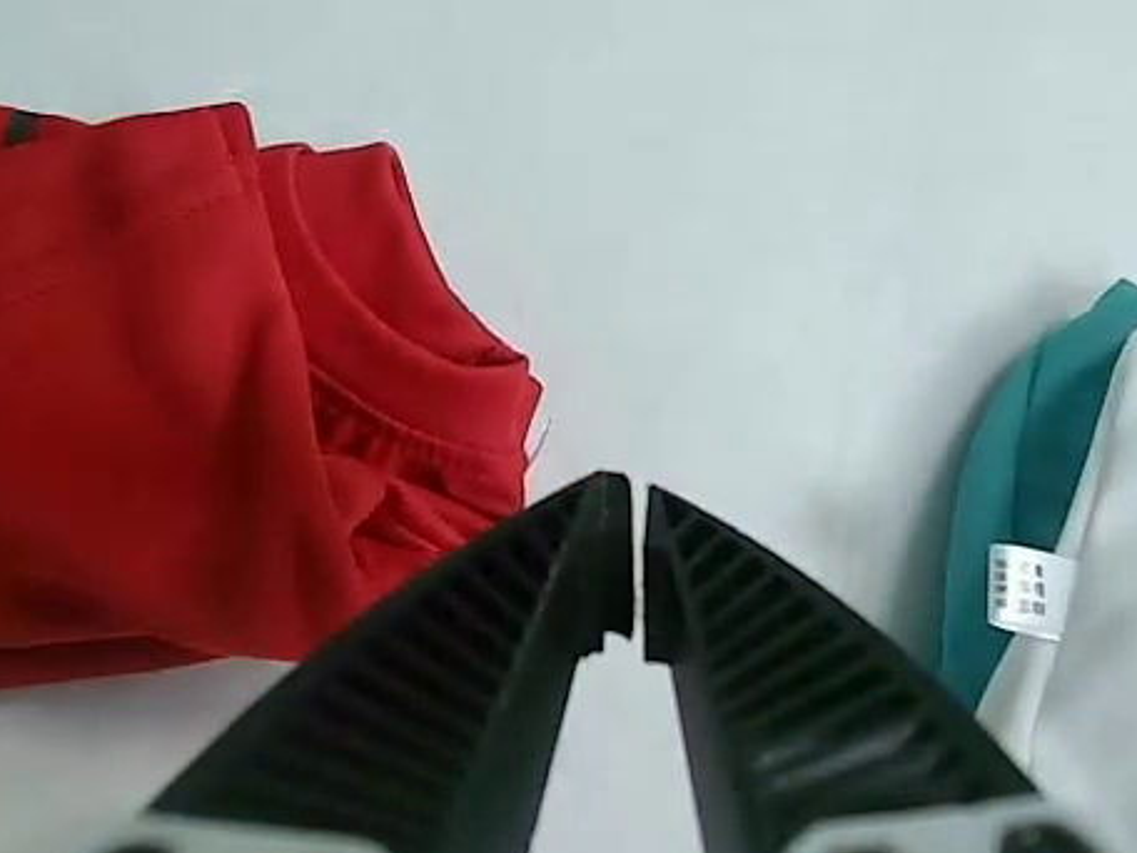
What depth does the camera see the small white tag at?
19.1 cm
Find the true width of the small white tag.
1.4 cm
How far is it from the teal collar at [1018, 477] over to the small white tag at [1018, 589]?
4.4 cm
